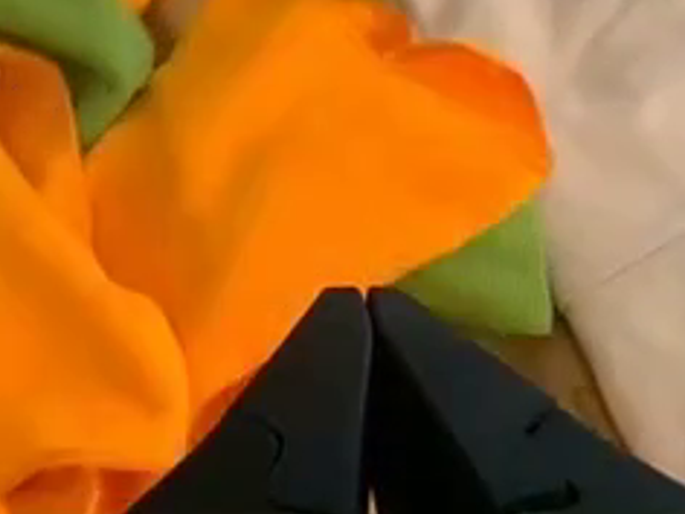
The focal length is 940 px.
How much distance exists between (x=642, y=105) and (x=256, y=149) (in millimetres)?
170

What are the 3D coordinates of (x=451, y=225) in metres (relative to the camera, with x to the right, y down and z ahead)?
(0.042, -0.013, 0.369)

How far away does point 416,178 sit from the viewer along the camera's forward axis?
1.207 ft

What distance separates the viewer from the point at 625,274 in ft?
1.294

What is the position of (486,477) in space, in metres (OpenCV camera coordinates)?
(0.010, 0.015, 0.066)

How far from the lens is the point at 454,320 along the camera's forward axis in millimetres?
402

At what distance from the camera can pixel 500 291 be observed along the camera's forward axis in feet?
1.278

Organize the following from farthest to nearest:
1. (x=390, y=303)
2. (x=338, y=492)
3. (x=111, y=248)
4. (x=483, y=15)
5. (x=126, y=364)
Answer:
(x=483, y=15)
(x=111, y=248)
(x=126, y=364)
(x=390, y=303)
(x=338, y=492)

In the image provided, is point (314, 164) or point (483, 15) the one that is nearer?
point (314, 164)

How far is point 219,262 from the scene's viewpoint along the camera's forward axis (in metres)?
0.378

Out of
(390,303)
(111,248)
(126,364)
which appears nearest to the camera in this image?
(390,303)

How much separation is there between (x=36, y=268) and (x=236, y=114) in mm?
101

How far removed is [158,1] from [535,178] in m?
0.224

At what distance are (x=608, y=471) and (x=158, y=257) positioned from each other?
1.098 ft

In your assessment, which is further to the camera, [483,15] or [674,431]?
[483,15]

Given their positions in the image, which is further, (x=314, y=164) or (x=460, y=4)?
(x=460, y=4)

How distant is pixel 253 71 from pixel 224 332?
0.108 meters

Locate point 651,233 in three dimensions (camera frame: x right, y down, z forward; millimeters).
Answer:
(127, -10, 397)

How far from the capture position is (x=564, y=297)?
399mm

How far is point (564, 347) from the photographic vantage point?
0.418m

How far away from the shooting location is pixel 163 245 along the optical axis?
389 millimetres

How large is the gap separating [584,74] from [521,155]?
3.30 inches

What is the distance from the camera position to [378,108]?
37.3 centimetres
